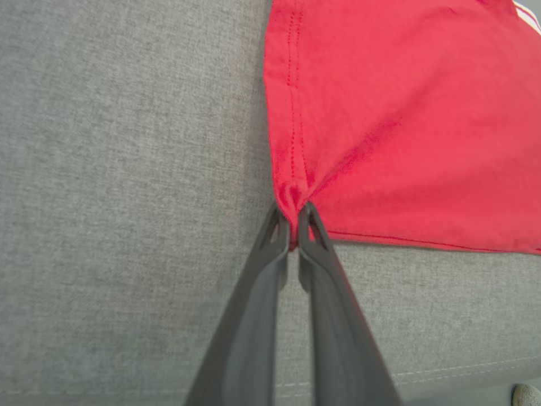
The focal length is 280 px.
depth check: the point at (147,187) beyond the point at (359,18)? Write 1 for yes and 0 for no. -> 0
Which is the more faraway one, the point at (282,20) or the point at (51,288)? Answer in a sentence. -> Comparing the point at (282,20) with the point at (51,288), the object at greater depth is the point at (282,20).
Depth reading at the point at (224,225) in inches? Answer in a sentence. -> The range from the camera to the point at (224,225) is 4.6 inches.
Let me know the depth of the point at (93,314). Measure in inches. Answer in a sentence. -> The range from the camera to the point at (93,314) is 3.9 inches.
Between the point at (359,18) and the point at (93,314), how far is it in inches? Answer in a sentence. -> A string stretched from the point at (93,314) to the point at (359,18) would measure 8.4 inches.
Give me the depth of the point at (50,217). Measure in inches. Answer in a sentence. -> Relative to the camera, the point at (50,217) sits at a depth of 3.8 inches.
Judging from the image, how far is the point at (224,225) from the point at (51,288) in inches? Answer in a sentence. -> The vector from the point at (224,225) to the point at (51,288) has a length of 2.4 inches.
